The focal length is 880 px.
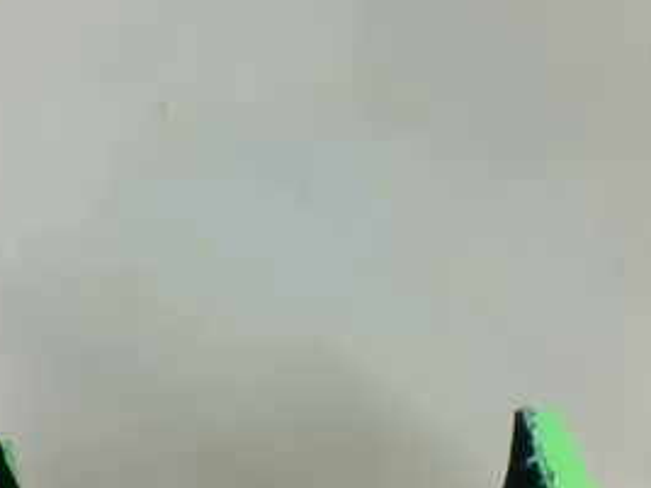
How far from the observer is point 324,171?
25.4 cm

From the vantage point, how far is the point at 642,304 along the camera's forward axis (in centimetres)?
27.4

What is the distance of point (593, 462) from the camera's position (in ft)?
0.870

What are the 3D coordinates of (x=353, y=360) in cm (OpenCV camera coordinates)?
(0.8, 3.3, 25.0)

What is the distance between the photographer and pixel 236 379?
9.52 inches

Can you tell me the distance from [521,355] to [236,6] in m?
0.135

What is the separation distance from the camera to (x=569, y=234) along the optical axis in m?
0.270

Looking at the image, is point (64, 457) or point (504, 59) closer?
point (64, 457)

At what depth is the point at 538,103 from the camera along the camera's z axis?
0.894 ft

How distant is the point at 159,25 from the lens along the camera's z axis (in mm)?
247

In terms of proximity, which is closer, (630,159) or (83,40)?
(83,40)

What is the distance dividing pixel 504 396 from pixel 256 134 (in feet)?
0.352

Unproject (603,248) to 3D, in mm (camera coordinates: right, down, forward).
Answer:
(89, 2, 273)

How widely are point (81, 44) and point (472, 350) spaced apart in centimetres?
14.5

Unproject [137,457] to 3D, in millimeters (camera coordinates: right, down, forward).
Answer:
(-51, 59, 233)

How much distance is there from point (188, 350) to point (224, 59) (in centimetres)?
8.4

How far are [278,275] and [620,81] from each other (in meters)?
0.133

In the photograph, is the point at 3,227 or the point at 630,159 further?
the point at 630,159

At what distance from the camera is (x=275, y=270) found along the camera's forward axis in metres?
0.248

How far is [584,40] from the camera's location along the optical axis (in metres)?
0.279

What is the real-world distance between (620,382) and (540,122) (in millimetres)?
86
